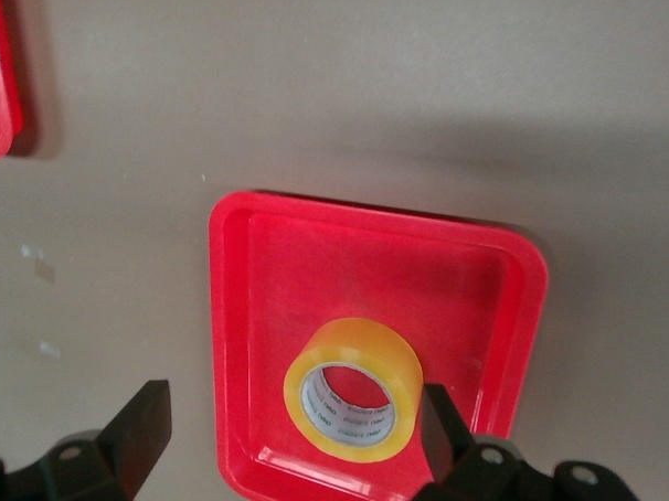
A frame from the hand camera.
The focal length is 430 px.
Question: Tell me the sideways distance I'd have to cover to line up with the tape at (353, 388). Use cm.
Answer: 3.7 centimeters right

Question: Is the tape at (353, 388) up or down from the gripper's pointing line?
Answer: down

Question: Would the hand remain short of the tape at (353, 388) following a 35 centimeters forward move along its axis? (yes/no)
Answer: no

